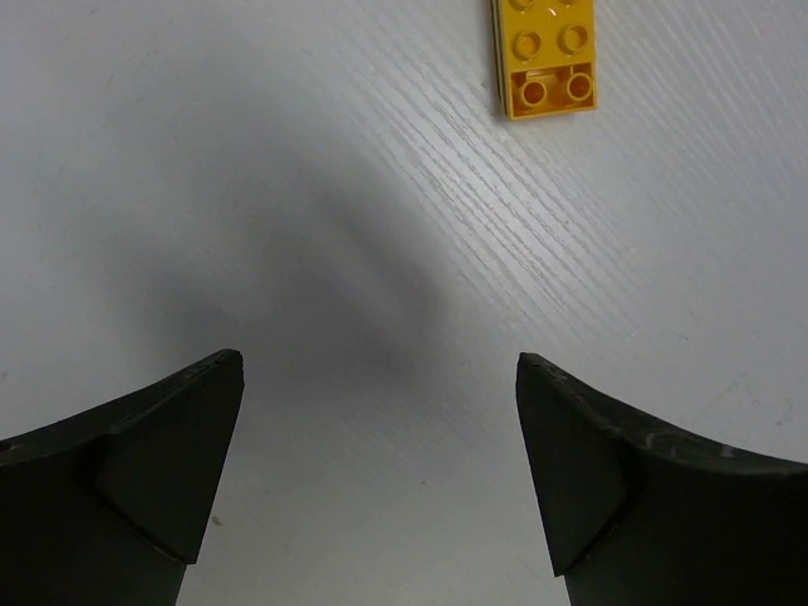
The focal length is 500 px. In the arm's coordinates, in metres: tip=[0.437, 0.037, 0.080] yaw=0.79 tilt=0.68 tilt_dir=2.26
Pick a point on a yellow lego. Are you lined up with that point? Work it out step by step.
Yellow lego: at (546, 37)
Where the gripper would land if lowered vertically: (371, 314)
Gap right in the image ≈ 0.061 m
Gap up in the image ≈ 0.104 m
Image right, in the arm's axes = (cos(yaw), sin(yaw)) = (cos(0.79), sin(0.79)) = (0.704, 0.710)
Image up, in the arm's axes = (-sin(yaw), cos(yaw)) = (-0.710, 0.704)
Move = gap right × image right + gap up × image up = 0.061 × (0.704, 0.710) + 0.104 × (-0.710, 0.704) = (-0.031, 0.117) m
Goal = tip + move = (0.437, 0.037) + (-0.031, 0.117) = (0.406, 0.154) m
Distance to move = √((-0.031)² + 0.117²) = 0.121 m
Lined up (within 0.02 m)? 0.121 ≥ 0.02, so no
